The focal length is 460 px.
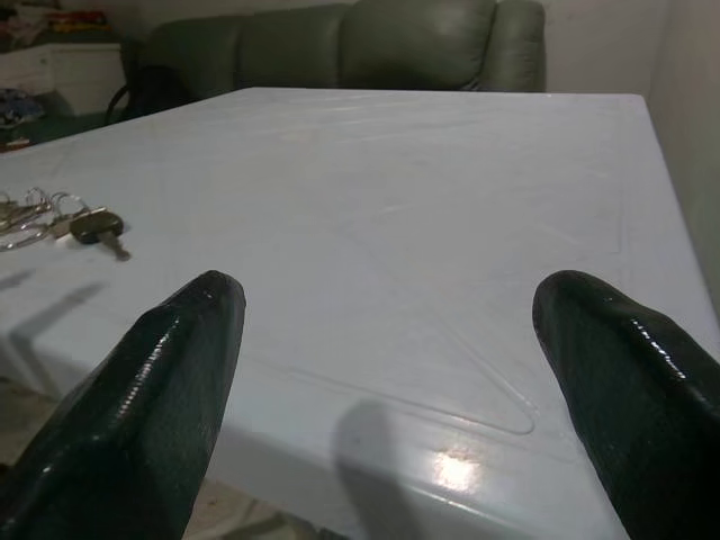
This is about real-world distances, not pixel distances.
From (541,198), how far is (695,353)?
10.62 inches

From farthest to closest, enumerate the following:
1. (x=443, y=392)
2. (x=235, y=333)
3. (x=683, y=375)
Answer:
(x=443, y=392)
(x=235, y=333)
(x=683, y=375)

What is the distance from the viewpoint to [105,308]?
0.23m

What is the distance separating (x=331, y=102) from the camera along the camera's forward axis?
2.565 feet

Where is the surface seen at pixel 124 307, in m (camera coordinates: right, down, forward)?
(-0.114, 0.020, 0.225)

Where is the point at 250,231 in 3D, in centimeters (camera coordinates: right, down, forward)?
(-6.9, -2.3, 29.8)

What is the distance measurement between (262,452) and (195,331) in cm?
9.7

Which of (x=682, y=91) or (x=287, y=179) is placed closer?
(x=287, y=179)

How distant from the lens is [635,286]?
0.686ft

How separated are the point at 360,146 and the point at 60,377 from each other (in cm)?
36.4

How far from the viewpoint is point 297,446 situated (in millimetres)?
146

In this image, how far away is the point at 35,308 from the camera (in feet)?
0.76

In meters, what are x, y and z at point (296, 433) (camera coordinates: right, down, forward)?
(-0.019, 0.055, 0.149)

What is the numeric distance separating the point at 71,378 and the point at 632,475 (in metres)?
0.21

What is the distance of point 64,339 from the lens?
0.678 ft

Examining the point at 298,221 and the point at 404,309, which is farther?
the point at 298,221

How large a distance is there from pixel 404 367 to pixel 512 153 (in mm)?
321

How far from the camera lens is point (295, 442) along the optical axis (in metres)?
0.15

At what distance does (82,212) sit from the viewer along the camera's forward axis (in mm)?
343

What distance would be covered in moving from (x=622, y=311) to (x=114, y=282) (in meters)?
0.25

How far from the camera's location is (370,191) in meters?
0.35

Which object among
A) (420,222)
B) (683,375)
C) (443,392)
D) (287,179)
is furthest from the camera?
(287,179)

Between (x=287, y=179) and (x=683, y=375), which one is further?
(x=287, y=179)
